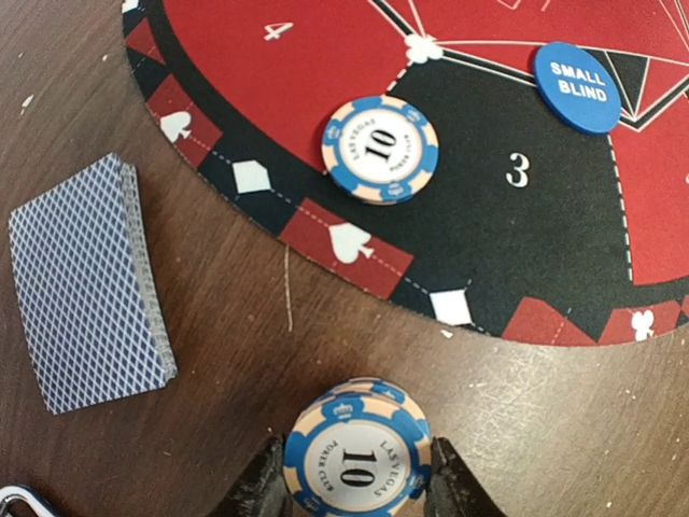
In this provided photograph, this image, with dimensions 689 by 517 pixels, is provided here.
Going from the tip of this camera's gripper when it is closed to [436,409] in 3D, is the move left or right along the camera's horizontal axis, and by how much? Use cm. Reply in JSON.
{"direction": "right", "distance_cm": 2.8}

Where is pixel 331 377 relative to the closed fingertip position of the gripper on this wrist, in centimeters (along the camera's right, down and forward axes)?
(-0.9, -1.6, 2.7)

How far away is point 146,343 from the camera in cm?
10.3

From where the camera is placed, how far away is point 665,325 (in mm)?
124

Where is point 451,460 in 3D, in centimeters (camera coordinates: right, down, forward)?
(2.4, 4.7, 7.8)

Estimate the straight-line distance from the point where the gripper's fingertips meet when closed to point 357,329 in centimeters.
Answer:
4.4

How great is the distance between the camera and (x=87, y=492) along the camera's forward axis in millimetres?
112

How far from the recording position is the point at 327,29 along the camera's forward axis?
0.425 feet

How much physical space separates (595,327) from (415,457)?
92mm

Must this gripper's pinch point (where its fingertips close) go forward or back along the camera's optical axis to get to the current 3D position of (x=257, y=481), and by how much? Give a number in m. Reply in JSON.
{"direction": "back", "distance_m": 0.023}

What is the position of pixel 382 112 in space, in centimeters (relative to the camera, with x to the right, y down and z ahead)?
(1.0, -5.5, 12.0)

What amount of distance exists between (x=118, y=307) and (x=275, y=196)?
0.067 metres

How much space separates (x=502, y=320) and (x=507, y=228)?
0.033 m

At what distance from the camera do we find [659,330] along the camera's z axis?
12.4 cm

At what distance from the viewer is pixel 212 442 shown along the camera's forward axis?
0.384ft

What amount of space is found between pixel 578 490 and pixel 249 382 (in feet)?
0.485

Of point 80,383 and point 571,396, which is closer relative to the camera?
point 80,383

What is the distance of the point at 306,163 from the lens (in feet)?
0.407

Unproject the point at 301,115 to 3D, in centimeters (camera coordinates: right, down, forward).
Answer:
(-2.0, -5.7, 12.6)

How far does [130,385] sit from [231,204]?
2.88 inches

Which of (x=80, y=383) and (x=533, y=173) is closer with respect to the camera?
(x=80, y=383)

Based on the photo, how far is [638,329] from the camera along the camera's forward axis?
0.123m

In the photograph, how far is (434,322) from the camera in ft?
0.404

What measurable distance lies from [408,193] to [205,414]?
0.349 feet

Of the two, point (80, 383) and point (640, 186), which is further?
point (640, 186)
